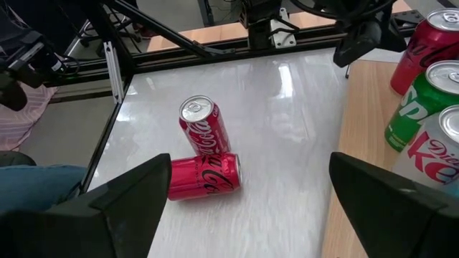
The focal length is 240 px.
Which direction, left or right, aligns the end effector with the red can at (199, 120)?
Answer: left
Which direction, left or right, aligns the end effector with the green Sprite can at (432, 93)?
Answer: right
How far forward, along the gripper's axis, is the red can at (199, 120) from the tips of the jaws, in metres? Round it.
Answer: about 0.22 metres
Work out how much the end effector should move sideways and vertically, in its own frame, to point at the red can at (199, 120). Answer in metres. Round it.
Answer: 0.05 metres to the left, 0.05 metres down
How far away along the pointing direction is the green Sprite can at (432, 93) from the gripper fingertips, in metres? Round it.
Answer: about 0.16 metres
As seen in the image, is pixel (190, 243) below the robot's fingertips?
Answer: yes
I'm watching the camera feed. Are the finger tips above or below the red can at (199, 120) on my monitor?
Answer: below
